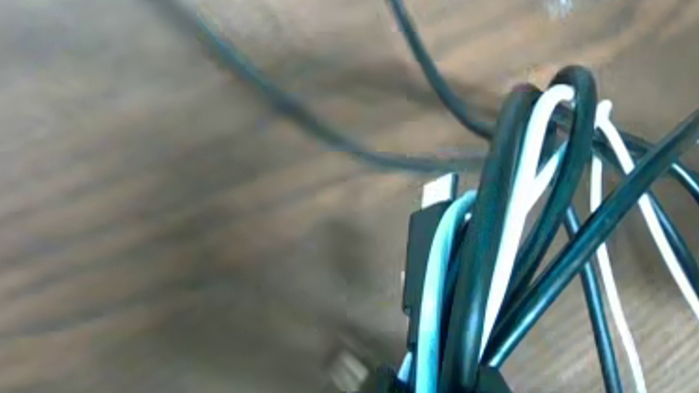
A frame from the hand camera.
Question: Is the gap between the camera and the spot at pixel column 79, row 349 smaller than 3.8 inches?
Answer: Nope

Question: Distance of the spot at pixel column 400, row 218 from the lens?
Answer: 9.8 inches

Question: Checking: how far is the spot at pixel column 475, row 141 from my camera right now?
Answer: 10.5 inches

